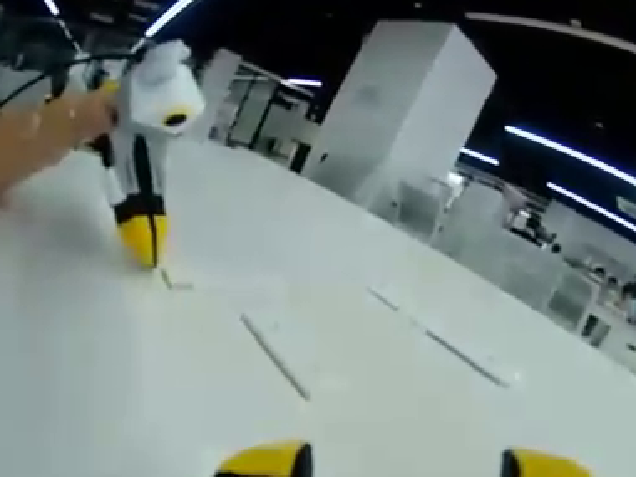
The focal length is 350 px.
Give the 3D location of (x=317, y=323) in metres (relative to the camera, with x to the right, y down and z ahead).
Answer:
(-0.002, 0.083, 0.339)

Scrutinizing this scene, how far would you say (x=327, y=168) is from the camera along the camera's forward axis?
11.080 feet

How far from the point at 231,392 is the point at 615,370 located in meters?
0.868

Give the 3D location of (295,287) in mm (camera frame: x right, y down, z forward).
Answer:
(-27, 56, 407)

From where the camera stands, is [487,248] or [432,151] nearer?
[487,248]

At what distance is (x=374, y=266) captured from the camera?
623 mm

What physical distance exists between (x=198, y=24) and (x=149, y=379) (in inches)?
245.78

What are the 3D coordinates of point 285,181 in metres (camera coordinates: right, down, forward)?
(-0.122, -0.205, 1.263)

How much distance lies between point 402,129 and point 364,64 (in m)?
1.043

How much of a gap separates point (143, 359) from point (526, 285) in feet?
3.472

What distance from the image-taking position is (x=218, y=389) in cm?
20.3

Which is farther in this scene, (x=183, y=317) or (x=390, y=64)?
(x=390, y=64)

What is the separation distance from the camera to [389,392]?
26.2cm

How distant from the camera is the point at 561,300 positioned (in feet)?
5.452

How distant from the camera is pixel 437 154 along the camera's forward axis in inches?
126.63

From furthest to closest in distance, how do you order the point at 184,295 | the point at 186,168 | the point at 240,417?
the point at 186,168
the point at 184,295
the point at 240,417

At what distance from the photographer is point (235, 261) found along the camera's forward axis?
40.9 centimetres

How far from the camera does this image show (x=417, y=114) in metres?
2.865

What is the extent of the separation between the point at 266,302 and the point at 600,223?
5.326 meters

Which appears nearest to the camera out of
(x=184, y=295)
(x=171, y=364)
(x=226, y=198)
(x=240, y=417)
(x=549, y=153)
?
(x=240, y=417)

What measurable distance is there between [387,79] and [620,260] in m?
3.985

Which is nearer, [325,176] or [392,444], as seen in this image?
[392,444]

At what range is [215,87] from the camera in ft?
18.015
